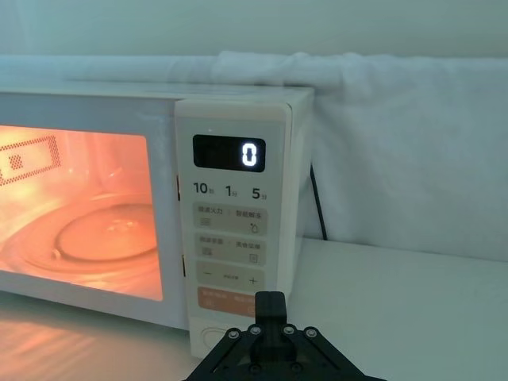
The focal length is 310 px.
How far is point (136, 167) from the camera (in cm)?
57.7
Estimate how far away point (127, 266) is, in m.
0.374
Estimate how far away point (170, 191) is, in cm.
24.0
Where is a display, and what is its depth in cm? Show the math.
Location: (219, 152)
Edge pixels: (193, 150), (264, 155)
Size in pixels = √((264 - 193)² + (155 - 150)²) = 71 px
Physical size ≈ 5.1 cm
Distance = focal length × physical size / size in pixels = 310 × 5.1 / 71 = 22.3 cm
